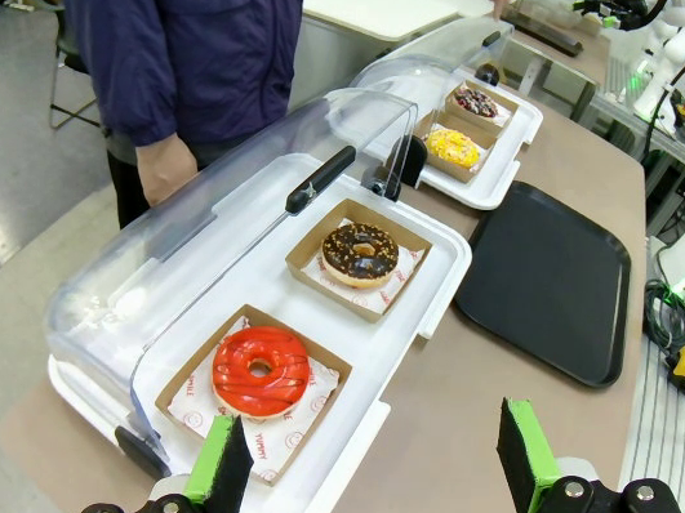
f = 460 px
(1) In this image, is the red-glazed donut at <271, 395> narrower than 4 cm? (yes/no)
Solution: No.
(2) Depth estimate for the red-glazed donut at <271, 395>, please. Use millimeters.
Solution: 411 mm.
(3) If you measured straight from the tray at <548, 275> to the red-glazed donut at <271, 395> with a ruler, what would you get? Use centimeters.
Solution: 44.7 cm.
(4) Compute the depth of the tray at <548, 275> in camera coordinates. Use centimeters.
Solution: 64.7 cm.
